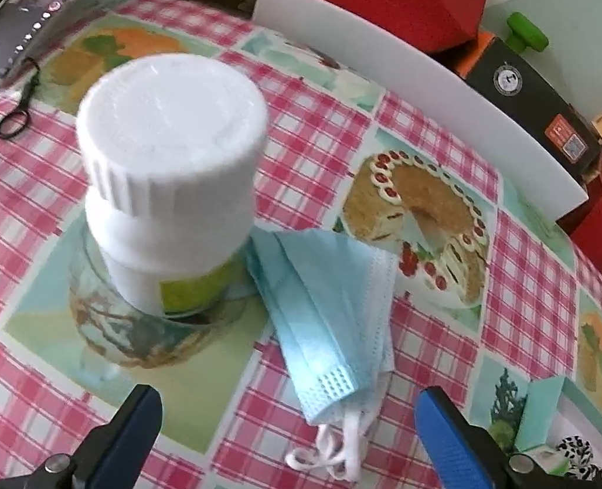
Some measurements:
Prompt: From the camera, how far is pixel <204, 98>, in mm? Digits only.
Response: 85

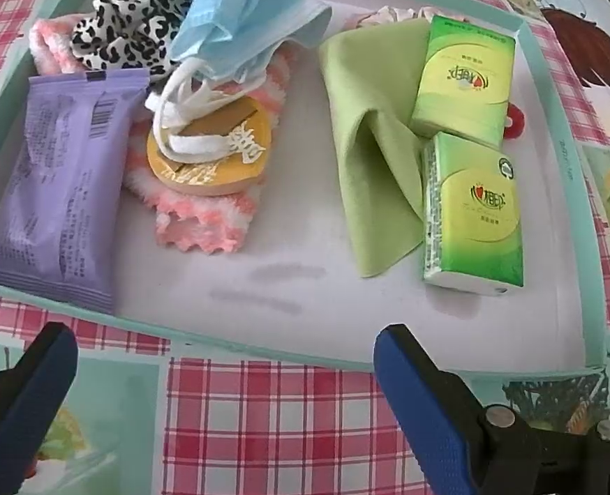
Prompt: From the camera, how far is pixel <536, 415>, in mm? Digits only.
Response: 173

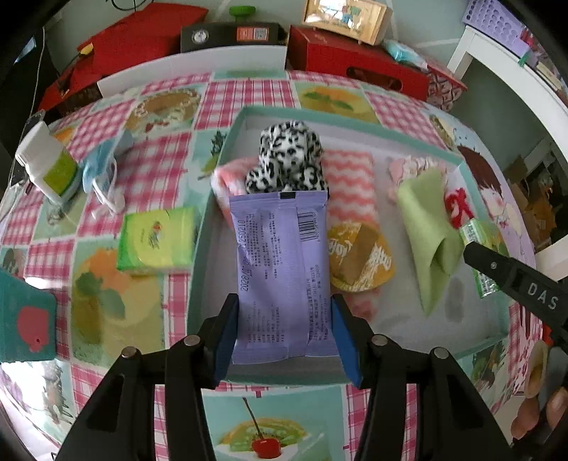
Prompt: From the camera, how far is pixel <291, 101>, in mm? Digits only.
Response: 240

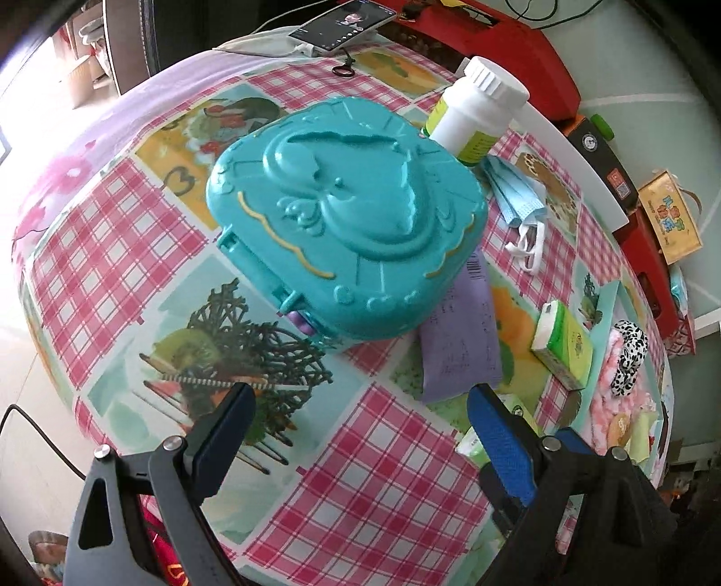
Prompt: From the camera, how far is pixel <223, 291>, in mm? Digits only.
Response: 136

